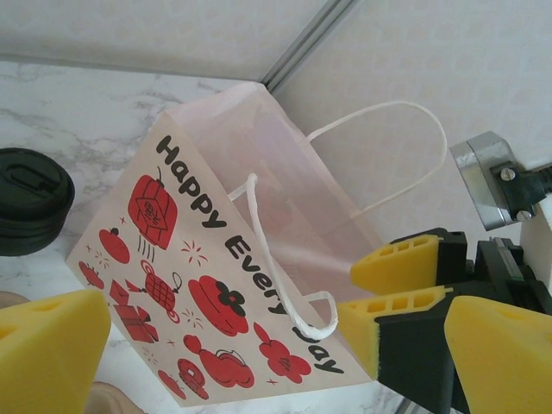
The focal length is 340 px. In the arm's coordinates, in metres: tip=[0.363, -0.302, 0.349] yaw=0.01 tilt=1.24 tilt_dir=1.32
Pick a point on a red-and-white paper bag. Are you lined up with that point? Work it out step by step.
Red-and-white paper bag: at (207, 285)
Where the gripper would land if lowered straight down: (61, 404)
Error right in the picture ≈ 0.042 m
Error up in the picture ≈ 0.067 m
Picture right, in the arm's axes = (cos(yaw), sin(yaw)) = (cos(0.01), sin(0.01)) = (1.000, 0.010)
Picture up, in the arm's axes = (-sin(yaw), cos(yaw)) = (-0.010, 1.000)
Move = error right * picture right + error up * picture up = 0.042 * (1.000, 0.010) + 0.067 * (-0.010, 1.000) = (0.041, 0.067) m
Goal = tip + move = (0.363, -0.302) + (0.041, 0.067) = (0.404, -0.235) m
Distance to move = sqrt(0.041^2 + 0.067^2) = 0.079 m
Lined up (within 0.02 m)? 0.079 >= 0.02, so no
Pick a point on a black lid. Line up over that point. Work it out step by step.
Black lid: at (30, 203)
Where the gripper would land if lowered straight down: (61, 404)
Error right in the picture ≈ -0.092 m
Error up in the picture ≈ 0.145 m
Picture right, in the arm's axes = (cos(yaw), sin(yaw)) = (cos(0.01), sin(0.01)) = (1.000, 0.010)
Picture up, in the arm's axes = (-sin(yaw), cos(yaw)) = (-0.010, 1.000)
Move = error right * picture right + error up * picture up = -0.092 * (1.000, 0.010) + 0.145 * (-0.010, 1.000) = (-0.093, 0.144) m
Goal = tip + move = (0.363, -0.302) + (-0.093, 0.144) = (0.270, -0.158) m
Distance to move = sqrt((-0.093)^2 + 0.144^2) = 0.171 m
Already lined up (within 0.02 m)? 0.171 >= 0.02, so no
